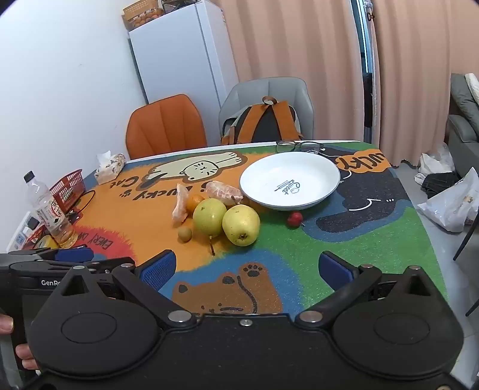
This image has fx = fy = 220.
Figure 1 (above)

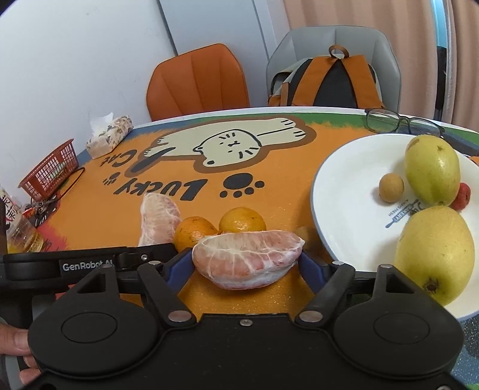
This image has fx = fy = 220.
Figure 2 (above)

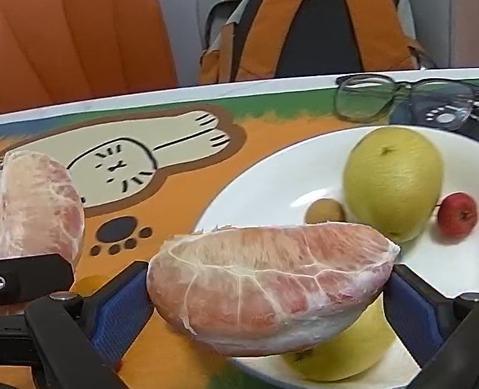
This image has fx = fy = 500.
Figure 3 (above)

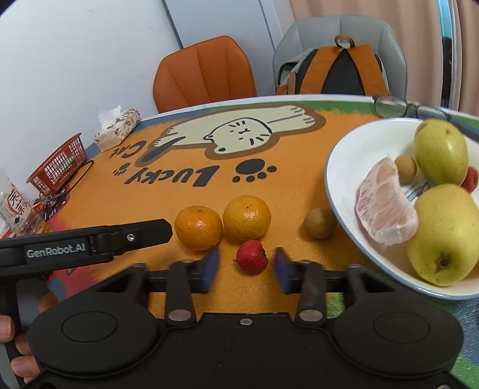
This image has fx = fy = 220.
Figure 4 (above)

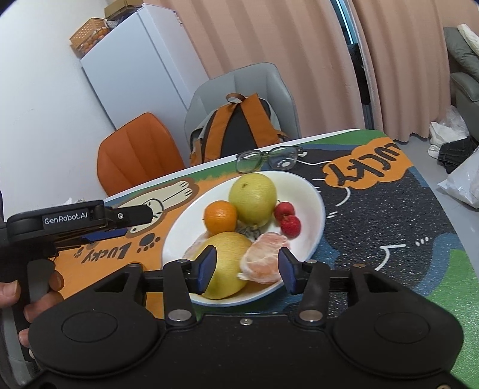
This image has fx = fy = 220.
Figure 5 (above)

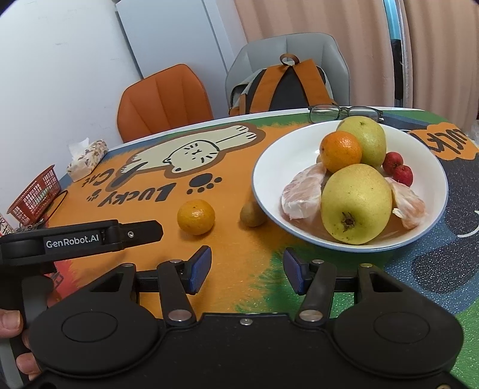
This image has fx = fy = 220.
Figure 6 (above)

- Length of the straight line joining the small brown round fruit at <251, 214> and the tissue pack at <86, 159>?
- 552 millimetres.
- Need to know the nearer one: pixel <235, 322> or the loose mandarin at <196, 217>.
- Pixel <235, 322>.
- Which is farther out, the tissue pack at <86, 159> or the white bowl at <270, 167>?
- The tissue pack.
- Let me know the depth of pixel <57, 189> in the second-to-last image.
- 766 millimetres.
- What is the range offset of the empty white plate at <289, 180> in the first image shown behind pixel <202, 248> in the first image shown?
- 106 millimetres.
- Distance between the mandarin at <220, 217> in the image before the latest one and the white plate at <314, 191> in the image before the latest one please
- 111 millimetres.
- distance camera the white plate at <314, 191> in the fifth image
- 249 millimetres.
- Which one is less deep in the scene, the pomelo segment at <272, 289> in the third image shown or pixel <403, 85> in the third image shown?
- The pomelo segment at <272, 289> in the third image shown.
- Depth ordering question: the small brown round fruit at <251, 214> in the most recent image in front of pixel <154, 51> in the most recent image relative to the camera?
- Yes.
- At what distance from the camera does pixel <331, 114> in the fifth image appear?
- 1386 millimetres.
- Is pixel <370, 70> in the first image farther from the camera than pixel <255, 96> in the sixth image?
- Yes.
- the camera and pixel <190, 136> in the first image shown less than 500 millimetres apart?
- No.
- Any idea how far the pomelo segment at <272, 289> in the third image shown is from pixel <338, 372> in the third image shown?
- 110 millimetres.
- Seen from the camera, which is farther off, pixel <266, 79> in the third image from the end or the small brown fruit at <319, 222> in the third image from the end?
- Pixel <266, 79> in the third image from the end.
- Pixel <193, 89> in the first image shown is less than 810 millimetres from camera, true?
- No.
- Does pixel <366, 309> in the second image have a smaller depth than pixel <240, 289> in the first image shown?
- Yes.
